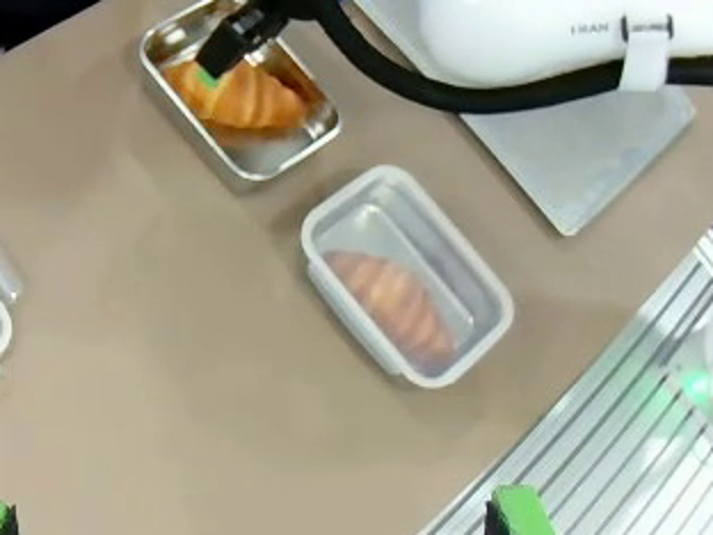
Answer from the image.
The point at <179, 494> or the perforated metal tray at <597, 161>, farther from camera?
perforated metal tray at <597, 161>

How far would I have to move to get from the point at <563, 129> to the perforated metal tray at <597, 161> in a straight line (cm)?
5.4

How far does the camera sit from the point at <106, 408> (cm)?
66.5

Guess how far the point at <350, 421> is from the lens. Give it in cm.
73.0

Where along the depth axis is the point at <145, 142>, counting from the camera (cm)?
75.6

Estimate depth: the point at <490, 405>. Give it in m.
0.779

